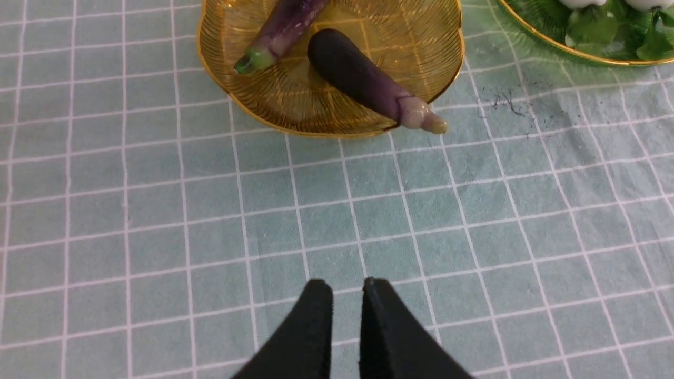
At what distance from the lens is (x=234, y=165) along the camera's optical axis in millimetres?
426

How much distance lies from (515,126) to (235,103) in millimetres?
268

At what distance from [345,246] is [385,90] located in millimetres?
136

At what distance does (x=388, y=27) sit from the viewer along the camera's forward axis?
49.2 centimetres

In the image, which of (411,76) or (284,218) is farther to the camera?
(411,76)

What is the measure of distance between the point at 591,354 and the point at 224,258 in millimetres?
306

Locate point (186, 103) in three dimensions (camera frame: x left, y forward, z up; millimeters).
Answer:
(143, 448, 86)

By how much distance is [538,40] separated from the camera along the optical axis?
481 millimetres

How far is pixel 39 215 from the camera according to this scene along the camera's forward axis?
402mm

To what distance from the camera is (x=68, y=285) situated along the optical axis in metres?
0.382

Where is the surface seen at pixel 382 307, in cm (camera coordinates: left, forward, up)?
(-0.9, 9.8, -2.3)

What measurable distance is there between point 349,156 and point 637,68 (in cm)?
31.0

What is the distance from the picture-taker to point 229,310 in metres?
0.380

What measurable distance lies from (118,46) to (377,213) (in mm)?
303

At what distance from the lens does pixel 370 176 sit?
0.428 metres

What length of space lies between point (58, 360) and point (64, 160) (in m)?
0.169

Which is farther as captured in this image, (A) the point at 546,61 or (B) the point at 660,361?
(A) the point at 546,61

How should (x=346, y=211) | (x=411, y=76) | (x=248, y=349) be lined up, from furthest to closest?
(x=411, y=76), (x=346, y=211), (x=248, y=349)

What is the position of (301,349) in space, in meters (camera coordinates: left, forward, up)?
(0.006, 0.082, -0.027)

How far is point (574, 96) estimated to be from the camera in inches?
18.25

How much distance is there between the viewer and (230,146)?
0.432 meters

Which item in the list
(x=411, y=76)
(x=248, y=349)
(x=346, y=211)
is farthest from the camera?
(x=411, y=76)
